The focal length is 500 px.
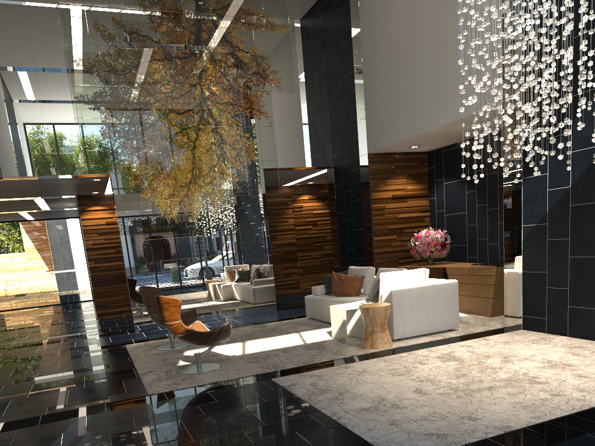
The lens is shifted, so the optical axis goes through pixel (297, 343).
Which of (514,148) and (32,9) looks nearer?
(514,148)

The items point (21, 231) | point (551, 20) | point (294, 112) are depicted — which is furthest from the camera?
point (21, 231)

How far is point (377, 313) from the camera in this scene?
5.96m

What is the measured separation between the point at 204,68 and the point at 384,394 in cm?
664

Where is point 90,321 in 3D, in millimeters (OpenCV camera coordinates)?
(-4736, -500, 11455)

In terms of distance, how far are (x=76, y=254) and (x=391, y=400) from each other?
51.2 feet

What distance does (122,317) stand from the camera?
11.7 m

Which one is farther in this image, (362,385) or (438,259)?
(438,259)

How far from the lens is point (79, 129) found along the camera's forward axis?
8413 mm

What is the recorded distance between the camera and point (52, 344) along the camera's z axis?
28.4 feet

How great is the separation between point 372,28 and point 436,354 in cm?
604

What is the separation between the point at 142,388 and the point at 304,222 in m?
9.06

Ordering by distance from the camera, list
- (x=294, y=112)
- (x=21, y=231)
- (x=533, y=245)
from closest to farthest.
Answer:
(x=533, y=245)
(x=294, y=112)
(x=21, y=231)

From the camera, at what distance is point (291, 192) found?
13.0 metres

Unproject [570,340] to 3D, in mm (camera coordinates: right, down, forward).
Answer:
(3063, -37, 5614)

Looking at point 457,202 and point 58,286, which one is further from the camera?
point 58,286

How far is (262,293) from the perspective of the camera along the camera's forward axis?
10.1m

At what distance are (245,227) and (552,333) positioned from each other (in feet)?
19.5

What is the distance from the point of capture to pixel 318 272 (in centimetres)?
1368

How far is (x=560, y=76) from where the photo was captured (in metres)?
5.36

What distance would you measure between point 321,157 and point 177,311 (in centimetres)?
610

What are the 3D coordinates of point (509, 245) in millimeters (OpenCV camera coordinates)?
(2692, -1238, 6367)

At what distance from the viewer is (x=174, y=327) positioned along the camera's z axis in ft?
18.0
